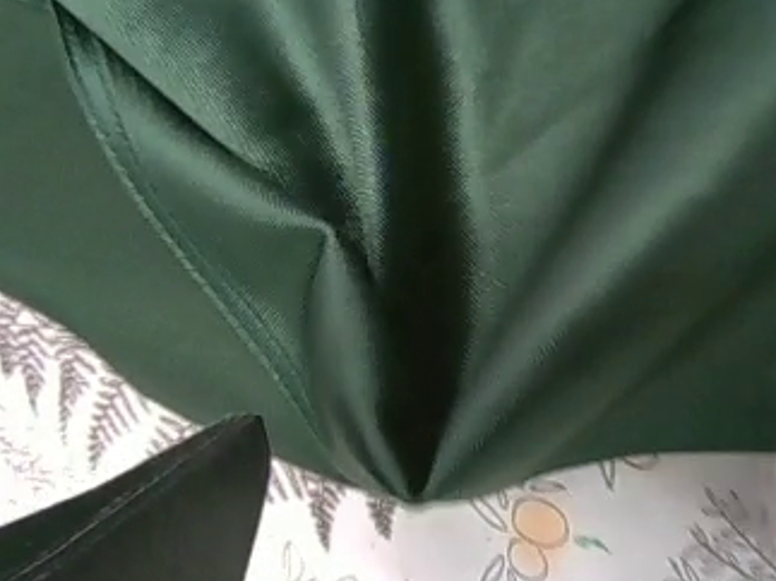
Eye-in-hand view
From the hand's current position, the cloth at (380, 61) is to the left.
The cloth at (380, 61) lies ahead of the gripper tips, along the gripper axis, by 8 centimetres.
